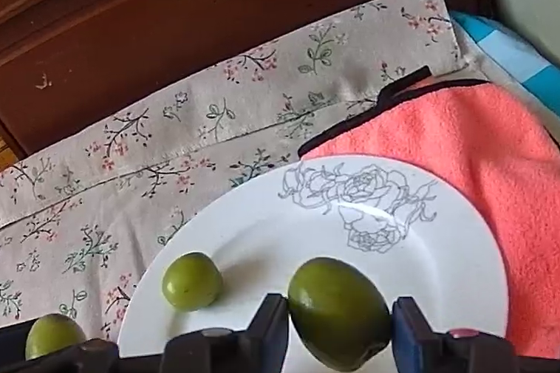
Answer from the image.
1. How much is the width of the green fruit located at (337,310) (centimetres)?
2.3 centimetres
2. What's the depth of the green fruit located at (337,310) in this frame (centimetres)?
13.0 centimetres
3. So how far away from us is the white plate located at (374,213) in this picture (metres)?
0.293 metres
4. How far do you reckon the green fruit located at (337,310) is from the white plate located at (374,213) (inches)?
6.5 inches
